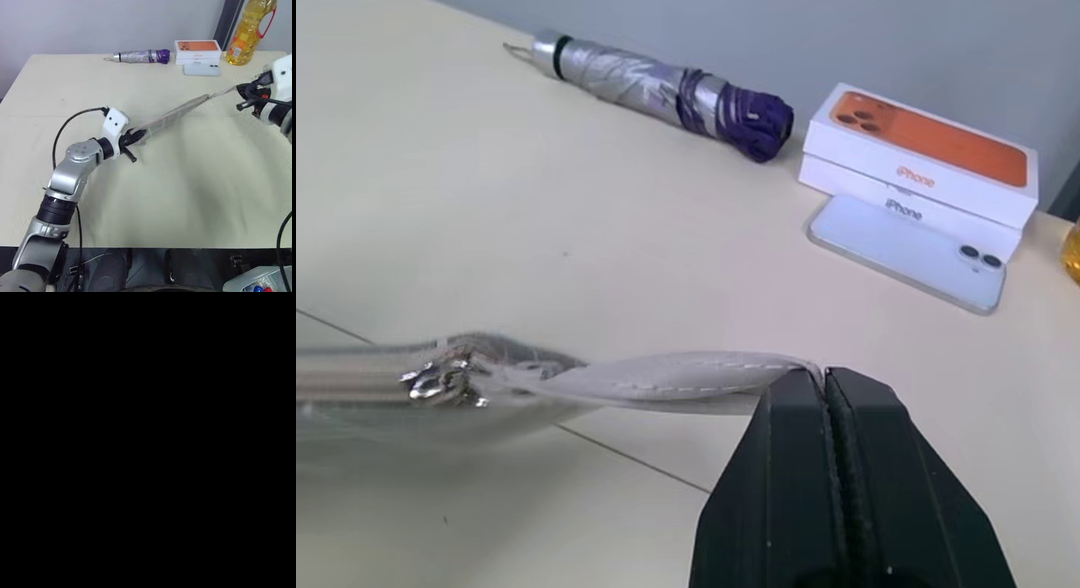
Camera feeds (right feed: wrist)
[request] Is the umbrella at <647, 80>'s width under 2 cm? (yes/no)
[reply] no
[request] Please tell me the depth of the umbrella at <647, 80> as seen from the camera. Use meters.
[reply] 0.516 m or so.
